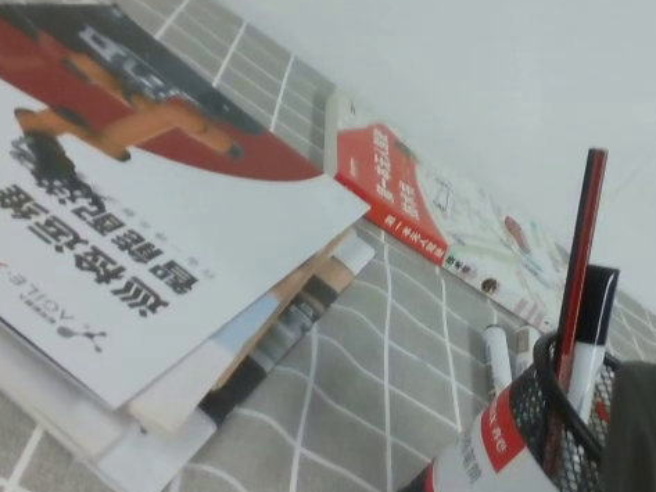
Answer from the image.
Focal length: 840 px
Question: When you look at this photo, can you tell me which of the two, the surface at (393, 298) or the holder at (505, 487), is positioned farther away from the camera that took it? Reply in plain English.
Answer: Of the surface at (393, 298) and the holder at (505, 487), the one with the larger depth is the surface at (393, 298).

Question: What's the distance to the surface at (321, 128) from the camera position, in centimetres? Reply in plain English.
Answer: The distance from the camera to the surface at (321, 128) is 65.3 centimetres.

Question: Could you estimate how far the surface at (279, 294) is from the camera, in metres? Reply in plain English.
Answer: The surface at (279, 294) has a depth from the camera of 0.386 metres.

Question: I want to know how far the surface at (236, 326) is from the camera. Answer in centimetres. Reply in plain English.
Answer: Relative to the camera, the surface at (236, 326) sits at a depth of 34.5 centimetres.

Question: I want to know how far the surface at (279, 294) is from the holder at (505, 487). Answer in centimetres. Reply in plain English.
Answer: Between the surface at (279, 294) and the holder at (505, 487), the distance is 13.9 centimetres.

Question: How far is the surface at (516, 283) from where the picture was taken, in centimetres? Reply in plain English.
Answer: Along the camera's viewing axis, the surface at (516, 283) is 61.5 centimetres out.

